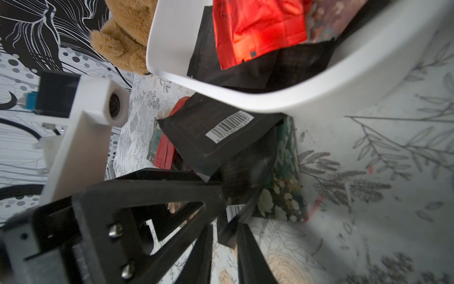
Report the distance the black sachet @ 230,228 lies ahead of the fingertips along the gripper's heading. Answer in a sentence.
To be level with the black sachet @ 230,228, the gripper must still advance 1.7 centimeters.
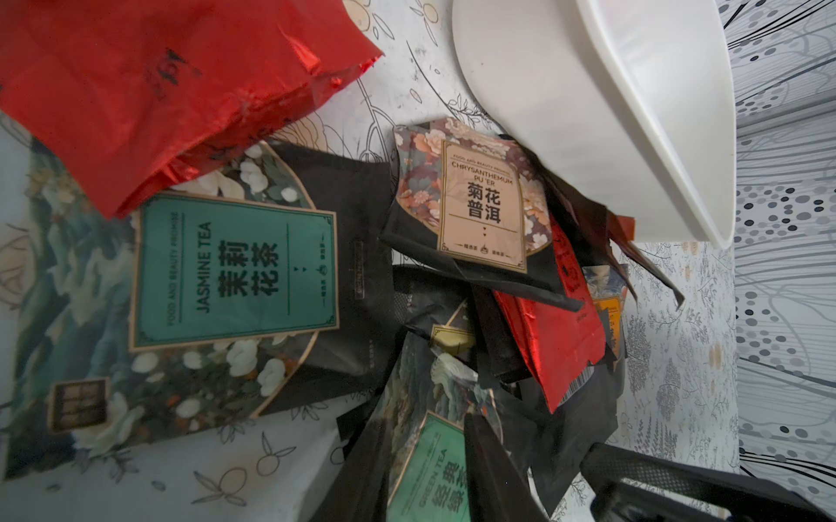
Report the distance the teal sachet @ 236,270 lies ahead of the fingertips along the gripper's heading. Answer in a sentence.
To be level with the teal sachet @ 236,270, the gripper must still advance 1.1 centimeters.
